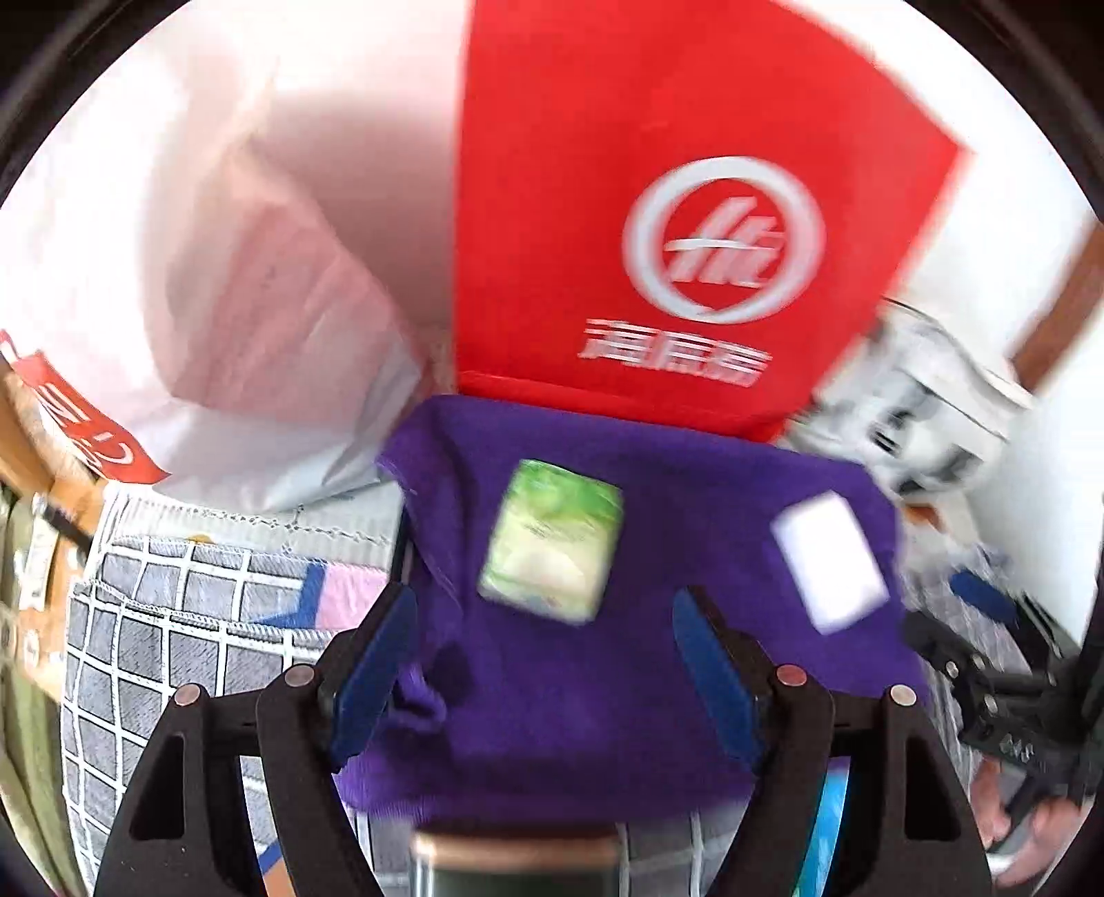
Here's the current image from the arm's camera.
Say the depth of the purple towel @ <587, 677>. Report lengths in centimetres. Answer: About 19.7cm.
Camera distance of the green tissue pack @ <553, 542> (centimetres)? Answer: Depth: 20.6cm.
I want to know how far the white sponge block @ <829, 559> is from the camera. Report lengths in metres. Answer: 0.222m or so.
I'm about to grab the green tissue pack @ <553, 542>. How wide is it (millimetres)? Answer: Something like 62mm.
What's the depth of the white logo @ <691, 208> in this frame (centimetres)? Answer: The depth is 13.4cm.
